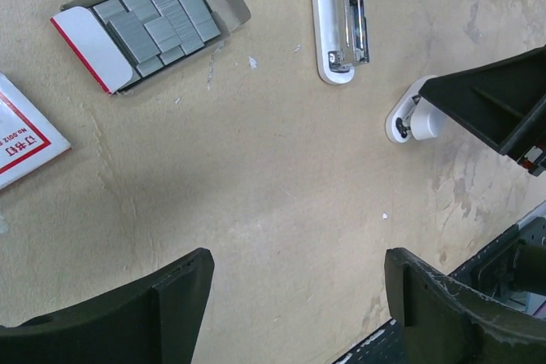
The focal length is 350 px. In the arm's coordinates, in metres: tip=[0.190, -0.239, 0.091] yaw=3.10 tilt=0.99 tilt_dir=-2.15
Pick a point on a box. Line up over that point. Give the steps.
Box: pixel (17, 141)
Going straight down, the gripper lands at: (224, 234)
Gap right in the image ≈ -0.095 m
Gap up in the image ≈ 0.047 m
Image right, in the arm's axes = (cos(yaw), sin(yaw)) = (cos(3.10), sin(3.10)) = (-0.999, 0.042)
Image up, in the arm's axes = (-sin(yaw), cos(yaw)) = (-0.042, -0.999)
Move = gap right · image right + gap up · image up = -0.095 · (-0.999, 0.042) + 0.047 · (-0.042, -0.999) = (0.093, -0.051) m
Target = tip + move = (0.190, -0.239) + (0.093, -0.051) = (0.283, -0.290) m
Distance to move = √(0.093² + (-0.051)²) = 0.106 m
Lined up before the move (within 0.02 m)? 0.106 ≥ 0.02, so no
